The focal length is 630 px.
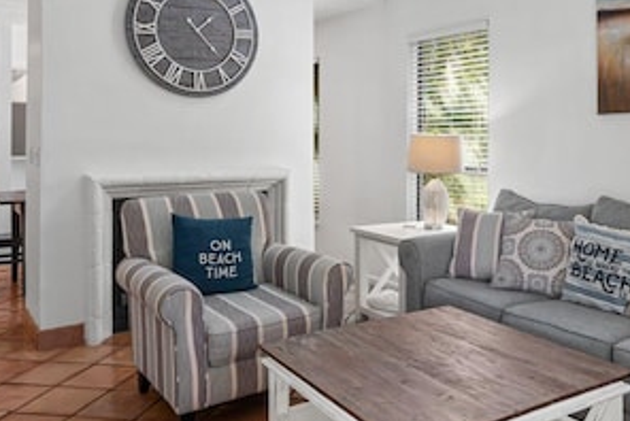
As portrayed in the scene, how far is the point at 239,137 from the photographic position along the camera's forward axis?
4113 millimetres

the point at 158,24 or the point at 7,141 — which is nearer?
the point at 158,24

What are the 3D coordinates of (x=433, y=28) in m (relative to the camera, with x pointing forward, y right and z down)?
(4.18, 0.83, -1.27)

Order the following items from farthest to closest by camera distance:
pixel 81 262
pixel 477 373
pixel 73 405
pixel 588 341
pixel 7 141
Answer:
pixel 7 141 → pixel 81 262 → pixel 73 405 → pixel 588 341 → pixel 477 373

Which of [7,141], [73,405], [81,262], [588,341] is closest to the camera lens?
[588,341]

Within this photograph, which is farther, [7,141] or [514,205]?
[7,141]

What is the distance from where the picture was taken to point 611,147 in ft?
10.0

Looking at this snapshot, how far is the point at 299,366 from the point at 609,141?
2073 millimetres

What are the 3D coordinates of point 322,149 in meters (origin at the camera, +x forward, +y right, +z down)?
(5.56, 0.09, -0.55)

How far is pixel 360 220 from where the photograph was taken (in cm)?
509

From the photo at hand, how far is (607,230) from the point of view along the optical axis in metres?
2.62

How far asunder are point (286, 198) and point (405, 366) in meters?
2.39

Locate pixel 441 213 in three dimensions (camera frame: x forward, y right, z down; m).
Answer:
(3.82, 0.79, 0.01)

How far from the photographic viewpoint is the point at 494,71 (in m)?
3.70

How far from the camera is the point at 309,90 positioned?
4.32 metres

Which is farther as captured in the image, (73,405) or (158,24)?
(158,24)

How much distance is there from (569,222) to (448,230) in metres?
0.80

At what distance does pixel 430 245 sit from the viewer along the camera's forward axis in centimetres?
322

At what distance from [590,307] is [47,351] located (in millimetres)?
2812

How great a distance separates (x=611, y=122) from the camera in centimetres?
303

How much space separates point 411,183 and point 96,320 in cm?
224

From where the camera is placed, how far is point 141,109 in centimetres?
380

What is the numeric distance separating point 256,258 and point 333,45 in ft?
8.78
